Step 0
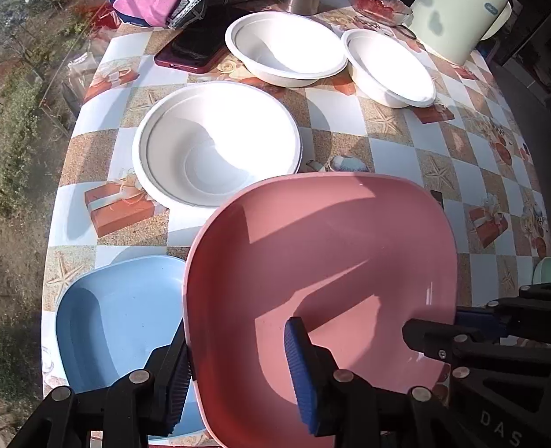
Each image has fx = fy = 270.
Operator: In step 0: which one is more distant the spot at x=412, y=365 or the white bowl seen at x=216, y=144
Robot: white bowl seen at x=216, y=144
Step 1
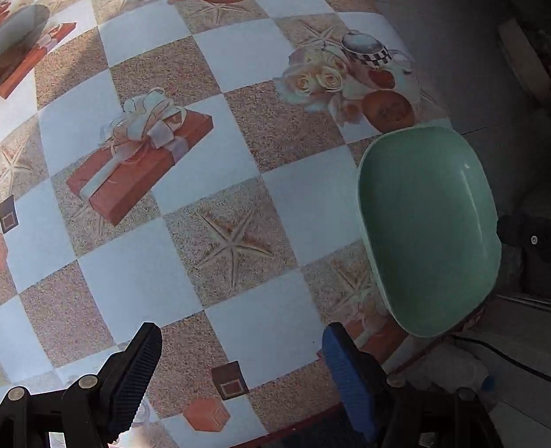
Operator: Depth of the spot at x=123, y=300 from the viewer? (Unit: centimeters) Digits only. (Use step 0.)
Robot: 18
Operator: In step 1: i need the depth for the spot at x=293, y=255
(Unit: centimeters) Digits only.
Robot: 17
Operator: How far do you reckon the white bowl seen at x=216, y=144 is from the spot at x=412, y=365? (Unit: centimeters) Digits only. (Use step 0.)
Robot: 23
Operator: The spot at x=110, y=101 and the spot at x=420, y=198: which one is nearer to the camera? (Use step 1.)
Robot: spot at x=110, y=101
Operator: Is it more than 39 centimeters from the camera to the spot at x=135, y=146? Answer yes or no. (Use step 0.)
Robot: no
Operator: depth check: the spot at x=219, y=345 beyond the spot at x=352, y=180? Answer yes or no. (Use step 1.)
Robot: no
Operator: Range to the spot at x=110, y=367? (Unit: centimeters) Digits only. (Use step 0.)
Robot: 16
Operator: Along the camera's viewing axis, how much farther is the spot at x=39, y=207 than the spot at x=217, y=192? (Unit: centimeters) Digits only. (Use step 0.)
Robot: 50
